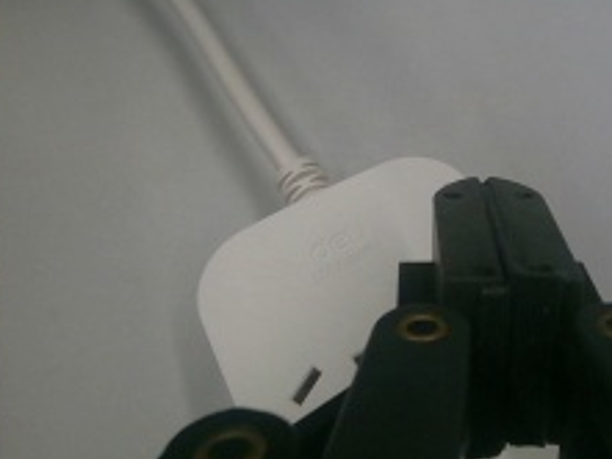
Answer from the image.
How far does the spot at pixel x=23, y=167 lie from the point of view of this shot? Use cm. Answer: The spot at pixel x=23, y=167 sits about 19.7 centimetres away.
Could you figure out which of the spot at pixel x=563, y=164 and the spot at pixel x=322, y=211 is farther away? Answer: The spot at pixel x=563, y=164, I'd say.
Estimate the camera's range to the spot at pixel x=571, y=341. Use cm. Answer: Around 6.5 centimetres.
In terms of distance to the camera, which is greater: the spot at pixel x=1, y=31 or the spot at pixel x=170, y=214? Answer: The spot at pixel x=1, y=31 lies farther out.
What's the distance between the spot at pixel x=571, y=341 and the spot at pixel x=1, y=31? Use cm. Answer: Estimated: 22.1 centimetres.
How far is the spot at pixel x=463, y=20 from me, looking through this camera? Use cm. Answer: 19.9 centimetres from the camera.
